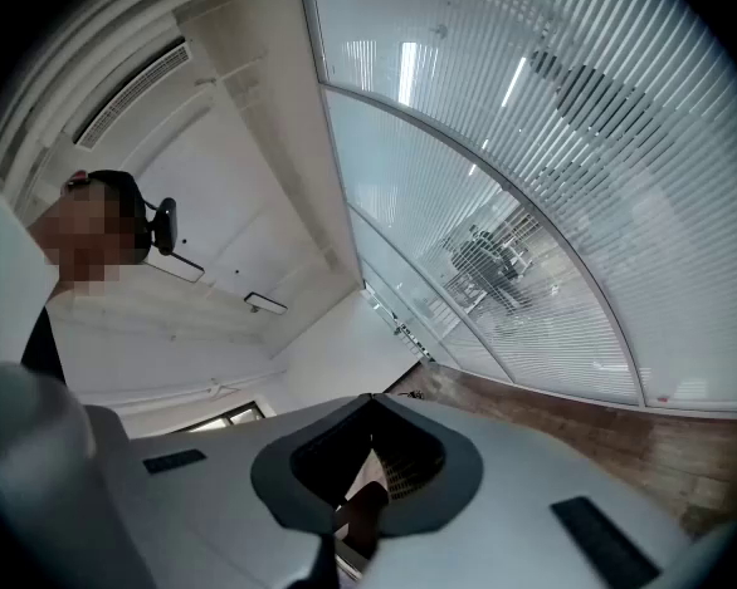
<question>Work out how far pixel column 346, row 121 is from pixel column 224, row 299. Measure in feet.</question>
<answer>9.3</answer>
<question>What's the camera depth reading for pixel column 346, row 121? Measure in feet.</question>
<answer>3.1</answer>
<question>Pixel column 483, row 406 and pixel column 303, row 392: which one is nearer to the camera?</question>
<answer>pixel column 483, row 406</answer>
<question>Give me the depth of pixel column 497, row 401. Measure in feet.</question>
<answer>4.3</answer>
<question>Tell me how far into the scene pixel column 424, row 371 sits, measured from the camera. Measure in feet.</question>
<answer>9.9</answer>
<question>What's the straight distance from pixel column 483, row 406 over to pixel column 424, row 371? Measure in feet.</question>
<answer>5.3</answer>
